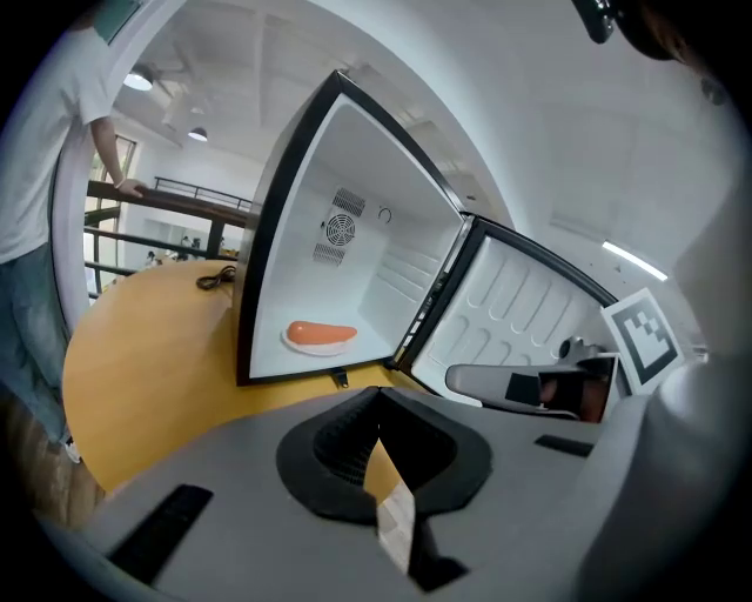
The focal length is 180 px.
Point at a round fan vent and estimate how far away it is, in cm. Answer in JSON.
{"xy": [341, 228], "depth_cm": 45.1}
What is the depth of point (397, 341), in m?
0.510
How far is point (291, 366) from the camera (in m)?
0.313
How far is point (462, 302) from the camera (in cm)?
41.5
